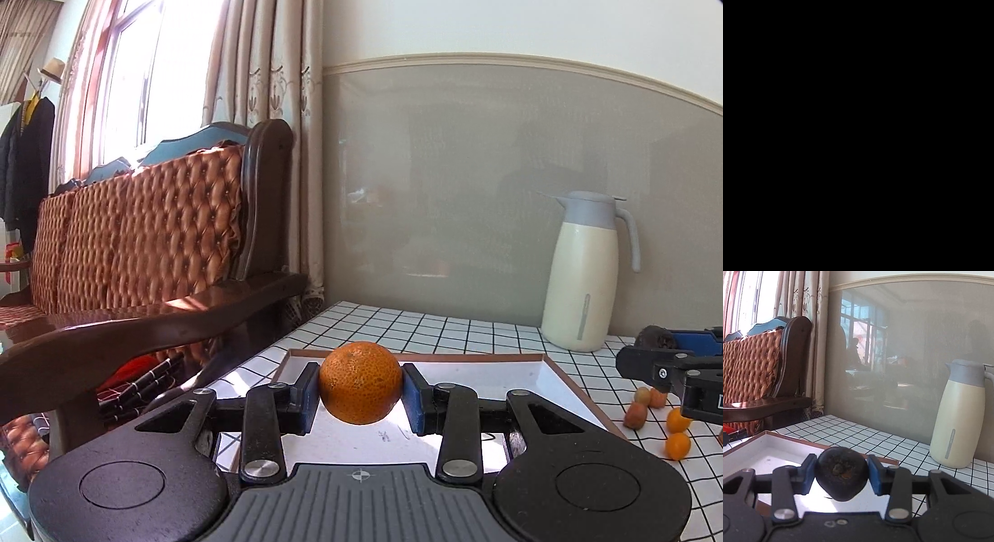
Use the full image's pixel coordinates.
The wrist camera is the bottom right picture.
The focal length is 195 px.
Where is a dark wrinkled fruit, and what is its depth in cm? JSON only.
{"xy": [840, 477], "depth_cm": 12.1}
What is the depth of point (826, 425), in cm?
67.7
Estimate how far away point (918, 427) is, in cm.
60.7
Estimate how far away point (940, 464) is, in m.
0.447
